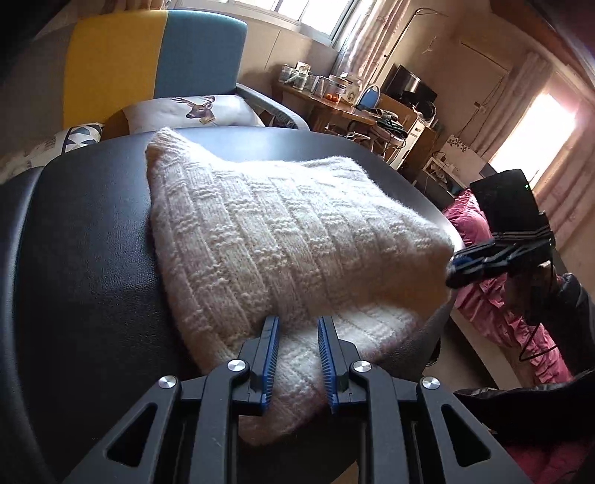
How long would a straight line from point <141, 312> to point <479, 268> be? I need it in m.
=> 0.307 m.
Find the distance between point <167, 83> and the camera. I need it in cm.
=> 56.3 cm.
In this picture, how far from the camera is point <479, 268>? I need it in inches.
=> 6.7 in.
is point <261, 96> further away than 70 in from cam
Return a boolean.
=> False
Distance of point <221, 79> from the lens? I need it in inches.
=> 27.7 in.
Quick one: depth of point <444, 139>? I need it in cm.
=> 201.0 cm.
